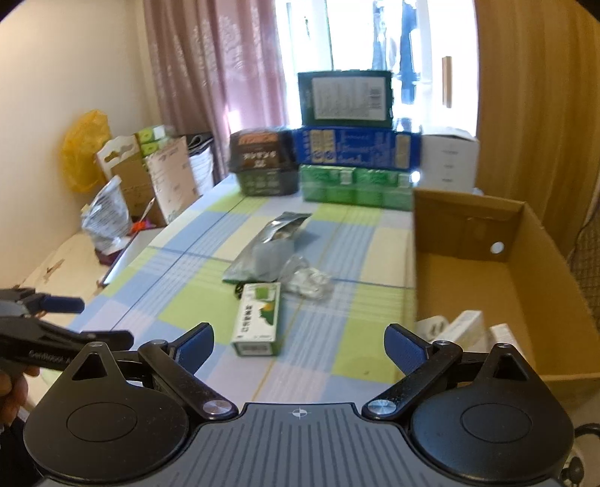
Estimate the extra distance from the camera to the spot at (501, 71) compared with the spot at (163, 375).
38.7 cm
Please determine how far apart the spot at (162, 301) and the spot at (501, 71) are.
94.4 cm
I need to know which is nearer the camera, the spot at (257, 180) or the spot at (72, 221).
The spot at (257, 180)
